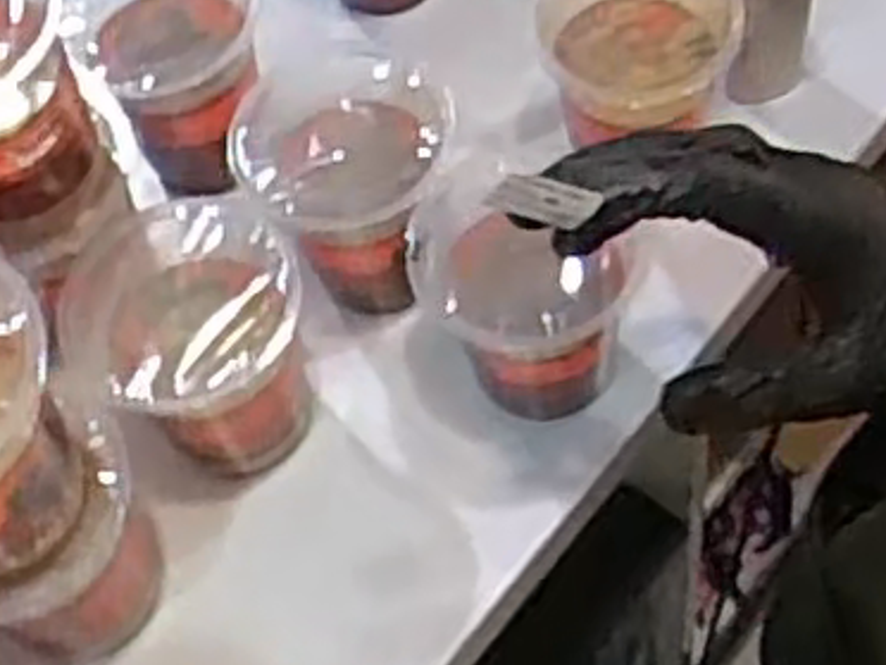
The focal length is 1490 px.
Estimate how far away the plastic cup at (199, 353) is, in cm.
60.4
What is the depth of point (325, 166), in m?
0.589
